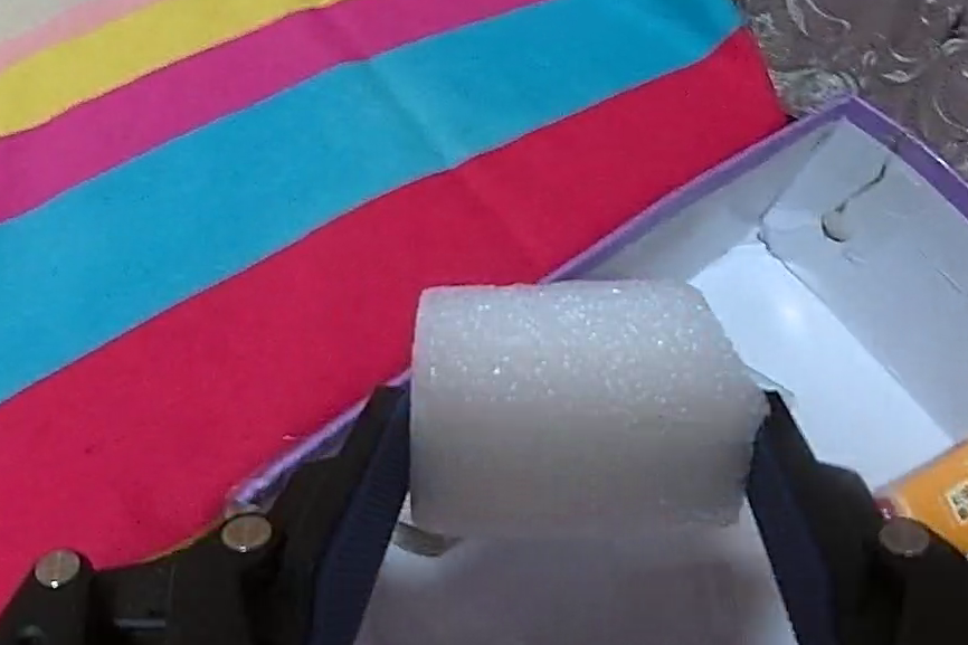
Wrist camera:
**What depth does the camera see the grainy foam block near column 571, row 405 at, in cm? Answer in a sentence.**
The grainy foam block near column 571, row 405 appears at a camera distance of 10.7 cm.

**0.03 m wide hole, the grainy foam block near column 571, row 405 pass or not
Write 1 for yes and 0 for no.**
0

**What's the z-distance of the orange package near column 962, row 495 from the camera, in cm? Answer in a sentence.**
The estimated depth of the orange package near column 962, row 495 from the camera is 29.2 cm.

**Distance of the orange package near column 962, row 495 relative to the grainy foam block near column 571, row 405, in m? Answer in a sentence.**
The vector from the grainy foam block near column 571, row 405 to the orange package near column 962, row 495 has a length of 0.291 m.

